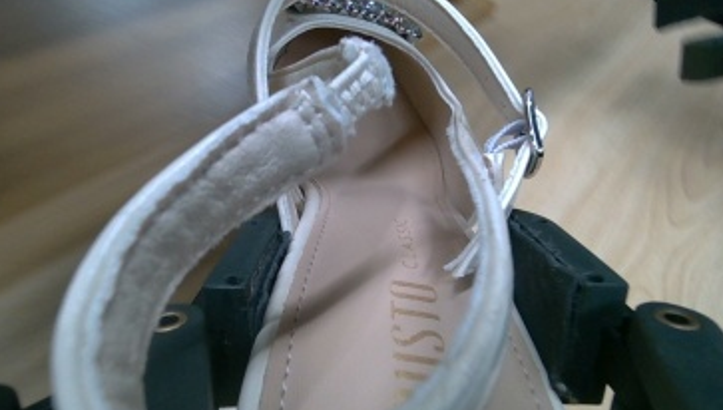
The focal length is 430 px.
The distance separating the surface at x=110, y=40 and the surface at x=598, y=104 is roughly 29.9 cm.
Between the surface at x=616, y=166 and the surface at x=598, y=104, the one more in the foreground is the surface at x=616, y=166.
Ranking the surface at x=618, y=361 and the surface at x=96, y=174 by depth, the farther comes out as the surface at x=96, y=174.
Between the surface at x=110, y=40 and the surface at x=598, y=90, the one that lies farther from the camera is the surface at x=598, y=90.
